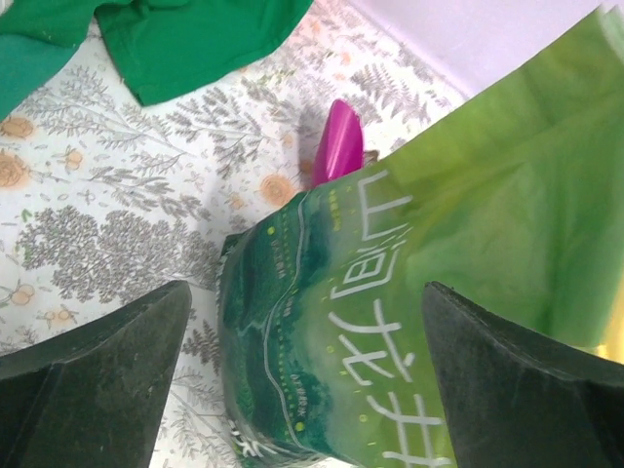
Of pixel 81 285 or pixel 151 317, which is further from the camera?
pixel 81 285

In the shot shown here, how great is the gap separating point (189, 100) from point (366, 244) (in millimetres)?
285

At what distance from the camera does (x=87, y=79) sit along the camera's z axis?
0.372 metres

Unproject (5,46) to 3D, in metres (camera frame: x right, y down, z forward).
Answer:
(-0.228, -0.140, 0.310)

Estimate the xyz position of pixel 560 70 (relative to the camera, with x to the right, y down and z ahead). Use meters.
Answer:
(0.097, -0.064, 0.163)

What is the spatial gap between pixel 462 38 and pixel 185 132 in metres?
0.506

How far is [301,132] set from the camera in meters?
0.495

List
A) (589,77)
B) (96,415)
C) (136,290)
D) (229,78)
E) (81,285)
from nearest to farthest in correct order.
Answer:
(96,415) < (589,77) < (81,285) < (136,290) < (229,78)

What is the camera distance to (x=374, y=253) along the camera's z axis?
215 mm

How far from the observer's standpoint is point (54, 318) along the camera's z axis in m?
0.300

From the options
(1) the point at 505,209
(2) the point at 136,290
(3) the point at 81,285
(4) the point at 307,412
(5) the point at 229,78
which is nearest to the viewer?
(1) the point at 505,209

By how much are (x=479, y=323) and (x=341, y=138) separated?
37.4cm

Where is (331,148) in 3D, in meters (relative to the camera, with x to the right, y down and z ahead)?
(0.021, -0.091, 0.448)

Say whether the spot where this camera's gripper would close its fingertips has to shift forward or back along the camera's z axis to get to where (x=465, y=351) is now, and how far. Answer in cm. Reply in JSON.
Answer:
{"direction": "back", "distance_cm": 3.9}

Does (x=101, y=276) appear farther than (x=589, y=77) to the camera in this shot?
Yes

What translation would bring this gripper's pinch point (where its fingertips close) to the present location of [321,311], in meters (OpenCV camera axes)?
(0.007, 0.020, 0.070)

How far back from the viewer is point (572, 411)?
0.215 feet

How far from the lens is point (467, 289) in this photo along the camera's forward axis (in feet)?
0.579

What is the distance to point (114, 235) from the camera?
342mm

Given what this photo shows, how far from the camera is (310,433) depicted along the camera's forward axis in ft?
0.757

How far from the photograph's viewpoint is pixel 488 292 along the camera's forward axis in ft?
0.560

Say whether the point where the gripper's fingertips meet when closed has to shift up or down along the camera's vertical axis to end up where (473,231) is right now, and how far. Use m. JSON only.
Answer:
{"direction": "up", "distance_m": 0.021}

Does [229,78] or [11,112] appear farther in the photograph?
[229,78]

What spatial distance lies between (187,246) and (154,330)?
263mm

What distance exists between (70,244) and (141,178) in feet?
0.270

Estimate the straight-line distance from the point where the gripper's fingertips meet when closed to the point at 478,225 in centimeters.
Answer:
8.5

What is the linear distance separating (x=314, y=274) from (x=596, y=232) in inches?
5.57
